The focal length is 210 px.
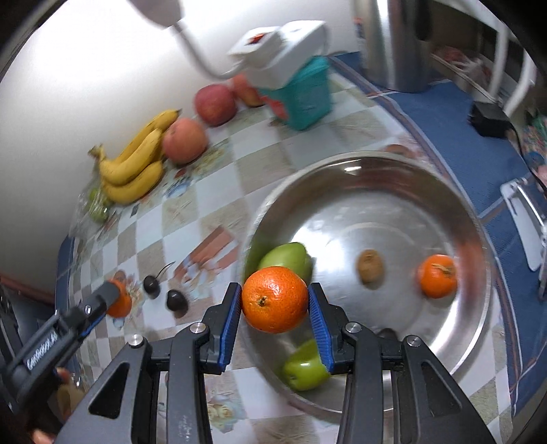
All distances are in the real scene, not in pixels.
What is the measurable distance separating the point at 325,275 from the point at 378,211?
8.2 cm

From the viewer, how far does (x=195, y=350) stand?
0.064 meters

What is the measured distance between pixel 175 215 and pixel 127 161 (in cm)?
14.9

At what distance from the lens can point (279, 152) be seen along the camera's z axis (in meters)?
0.251

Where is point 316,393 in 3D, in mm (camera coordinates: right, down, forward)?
(37, 132, 135)

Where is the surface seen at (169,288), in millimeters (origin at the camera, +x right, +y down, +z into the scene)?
(-133, 70, 242)

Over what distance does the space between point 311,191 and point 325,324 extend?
142 mm

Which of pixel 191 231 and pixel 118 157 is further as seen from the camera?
pixel 118 157

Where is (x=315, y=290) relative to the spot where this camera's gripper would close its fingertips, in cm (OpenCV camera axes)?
(2.2, -0.7, -2.1)

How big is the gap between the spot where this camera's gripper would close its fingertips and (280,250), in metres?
0.052

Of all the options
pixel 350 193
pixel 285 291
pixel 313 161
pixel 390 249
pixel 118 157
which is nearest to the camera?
pixel 285 291

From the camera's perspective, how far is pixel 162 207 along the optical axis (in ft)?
0.959

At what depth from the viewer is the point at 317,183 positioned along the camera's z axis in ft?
0.639

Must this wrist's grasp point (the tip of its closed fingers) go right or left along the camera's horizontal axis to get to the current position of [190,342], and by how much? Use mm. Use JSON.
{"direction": "left", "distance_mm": 32}

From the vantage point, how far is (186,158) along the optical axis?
0.943 feet

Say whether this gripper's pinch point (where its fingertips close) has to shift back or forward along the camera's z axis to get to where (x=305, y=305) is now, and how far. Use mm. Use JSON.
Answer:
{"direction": "back", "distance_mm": 19}

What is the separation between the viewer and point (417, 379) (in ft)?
0.147

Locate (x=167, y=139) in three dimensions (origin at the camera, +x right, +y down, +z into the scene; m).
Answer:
(-0.161, -0.147, 0.269)

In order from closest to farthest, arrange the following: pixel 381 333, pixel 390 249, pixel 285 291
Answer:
pixel 285 291 < pixel 381 333 < pixel 390 249

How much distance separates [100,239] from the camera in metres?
0.352

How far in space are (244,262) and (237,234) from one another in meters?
0.056

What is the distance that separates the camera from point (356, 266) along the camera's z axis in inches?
7.09

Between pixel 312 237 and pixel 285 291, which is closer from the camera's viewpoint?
pixel 285 291

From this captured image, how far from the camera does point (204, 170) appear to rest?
0.941ft

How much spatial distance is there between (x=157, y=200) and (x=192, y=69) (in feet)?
0.833

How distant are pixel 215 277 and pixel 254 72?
0.223 meters

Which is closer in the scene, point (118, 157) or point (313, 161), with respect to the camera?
point (313, 161)
